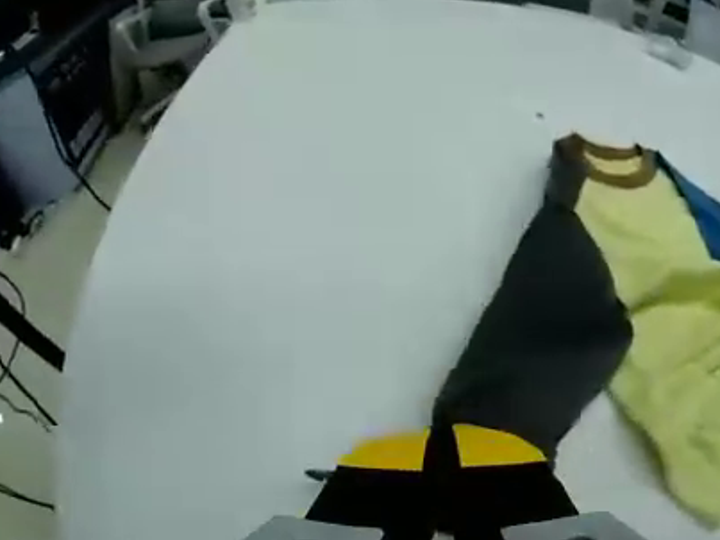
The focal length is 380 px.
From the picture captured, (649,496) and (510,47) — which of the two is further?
(510,47)

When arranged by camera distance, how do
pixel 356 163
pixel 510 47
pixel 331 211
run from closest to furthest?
pixel 331 211, pixel 356 163, pixel 510 47

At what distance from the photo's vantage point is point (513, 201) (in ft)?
1.02

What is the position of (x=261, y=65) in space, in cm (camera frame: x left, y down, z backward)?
(16.2, -29.8, -50.1)

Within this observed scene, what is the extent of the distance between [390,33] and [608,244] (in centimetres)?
52.0

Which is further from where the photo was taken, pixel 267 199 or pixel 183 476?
pixel 267 199

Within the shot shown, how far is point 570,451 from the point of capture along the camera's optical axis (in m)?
0.19

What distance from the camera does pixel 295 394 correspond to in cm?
22.5

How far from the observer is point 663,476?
0.16m

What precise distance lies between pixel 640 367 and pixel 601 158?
24.9 centimetres

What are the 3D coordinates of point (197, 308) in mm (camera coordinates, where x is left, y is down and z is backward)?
(122, 29, -264)

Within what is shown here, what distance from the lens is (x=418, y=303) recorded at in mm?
258

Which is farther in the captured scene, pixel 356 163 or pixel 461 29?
pixel 461 29

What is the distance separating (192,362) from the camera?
0.24m

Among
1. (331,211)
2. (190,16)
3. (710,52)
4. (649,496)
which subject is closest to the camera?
(649,496)

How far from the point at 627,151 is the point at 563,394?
1.092ft

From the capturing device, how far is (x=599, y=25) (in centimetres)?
73.4

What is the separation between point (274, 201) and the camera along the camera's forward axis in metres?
0.32

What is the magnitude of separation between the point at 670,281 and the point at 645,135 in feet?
0.99

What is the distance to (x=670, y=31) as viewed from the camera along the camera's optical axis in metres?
1.51

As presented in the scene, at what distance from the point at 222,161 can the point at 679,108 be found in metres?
0.74

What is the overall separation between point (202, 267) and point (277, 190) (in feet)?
0.32

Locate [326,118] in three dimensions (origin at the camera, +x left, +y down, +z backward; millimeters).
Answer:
(43, -164, -397)
